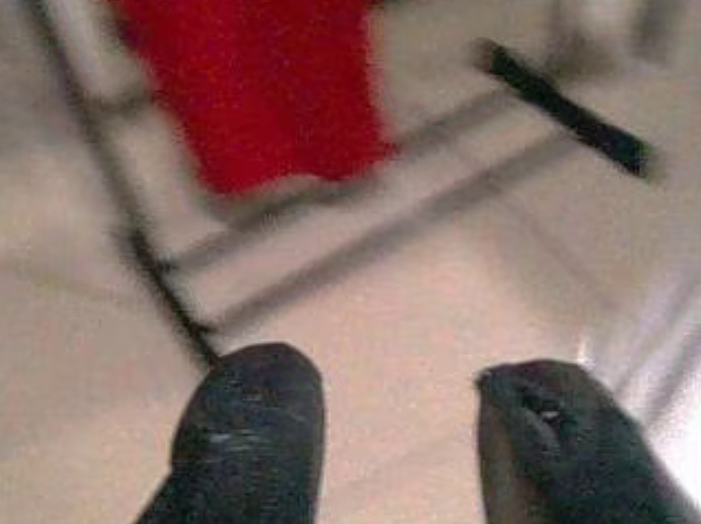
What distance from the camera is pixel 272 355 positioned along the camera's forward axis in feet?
0.30

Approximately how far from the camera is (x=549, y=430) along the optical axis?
0.08 metres

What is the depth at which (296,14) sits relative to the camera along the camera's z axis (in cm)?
95.7

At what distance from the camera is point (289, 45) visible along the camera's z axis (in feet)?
3.23

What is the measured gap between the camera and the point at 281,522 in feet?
0.21
